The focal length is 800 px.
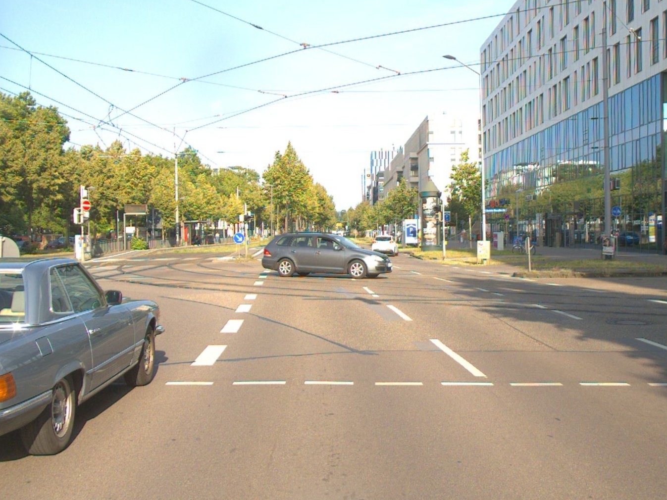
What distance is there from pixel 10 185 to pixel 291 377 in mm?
62541

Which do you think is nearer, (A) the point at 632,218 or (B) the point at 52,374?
(B) the point at 52,374

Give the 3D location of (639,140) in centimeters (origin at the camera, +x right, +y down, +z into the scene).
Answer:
(2010, -684, 5195)

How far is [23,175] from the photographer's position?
72.9 meters

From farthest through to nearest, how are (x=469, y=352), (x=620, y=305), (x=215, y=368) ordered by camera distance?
(x=620, y=305), (x=469, y=352), (x=215, y=368)

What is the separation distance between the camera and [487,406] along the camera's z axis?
6924 mm

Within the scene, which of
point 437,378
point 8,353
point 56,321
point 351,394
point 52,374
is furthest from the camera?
point 437,378

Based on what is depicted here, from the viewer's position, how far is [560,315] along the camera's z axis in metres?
14.0

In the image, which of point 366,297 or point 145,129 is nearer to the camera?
point 366,297

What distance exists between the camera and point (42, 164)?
7406cm

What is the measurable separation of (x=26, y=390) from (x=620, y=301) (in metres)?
14.5

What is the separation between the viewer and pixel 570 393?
757 cm

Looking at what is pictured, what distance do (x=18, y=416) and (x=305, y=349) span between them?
230 inches

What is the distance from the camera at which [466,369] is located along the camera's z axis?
8842mm

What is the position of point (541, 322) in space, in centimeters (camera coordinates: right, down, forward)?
(347, 114, 1322)

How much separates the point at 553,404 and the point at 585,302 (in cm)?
1019

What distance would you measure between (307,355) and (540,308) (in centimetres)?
680

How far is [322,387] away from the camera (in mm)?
7902

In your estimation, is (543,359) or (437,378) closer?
(437,378)

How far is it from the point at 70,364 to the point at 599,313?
1102cm

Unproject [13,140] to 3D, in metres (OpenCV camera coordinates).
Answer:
(-29.23, -9.53, 73.80)

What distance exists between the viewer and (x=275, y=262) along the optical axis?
90.3 ft

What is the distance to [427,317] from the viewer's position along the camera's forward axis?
13.9 meters
